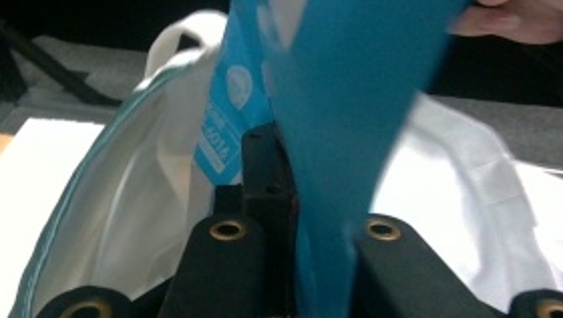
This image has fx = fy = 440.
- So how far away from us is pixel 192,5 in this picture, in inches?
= 45.1
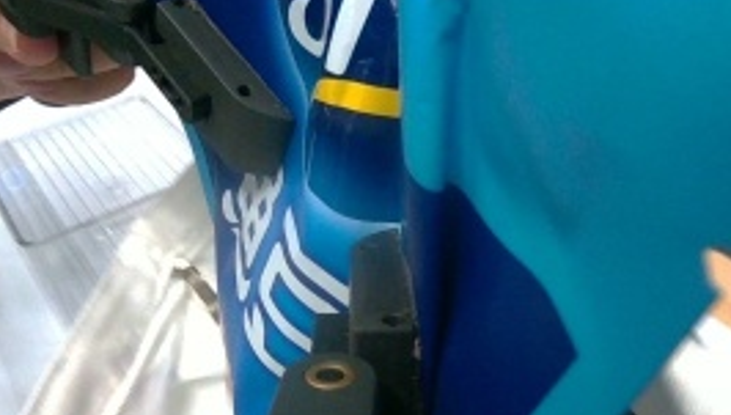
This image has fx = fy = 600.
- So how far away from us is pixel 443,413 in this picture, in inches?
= 2.9
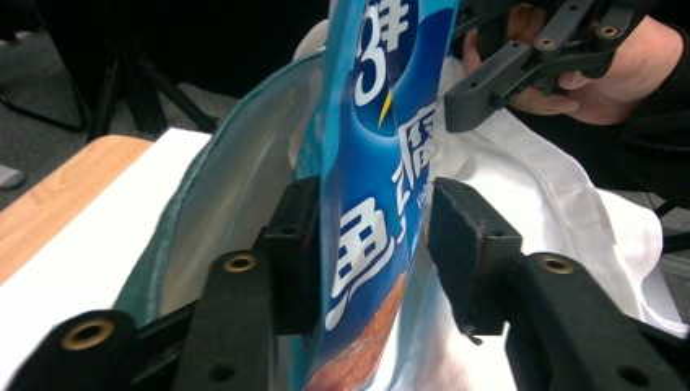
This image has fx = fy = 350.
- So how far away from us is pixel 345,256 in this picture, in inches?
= 4.7
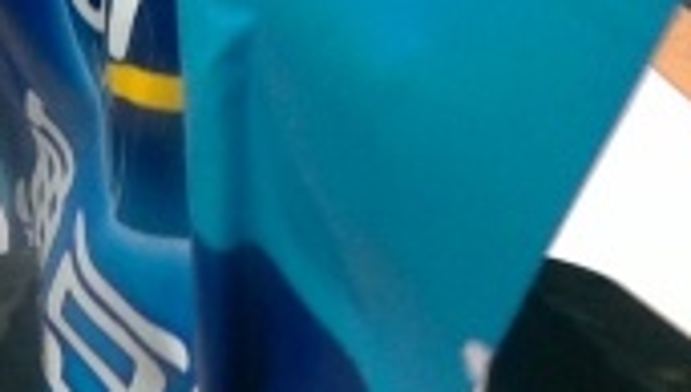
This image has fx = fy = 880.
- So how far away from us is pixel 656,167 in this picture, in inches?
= 16.9
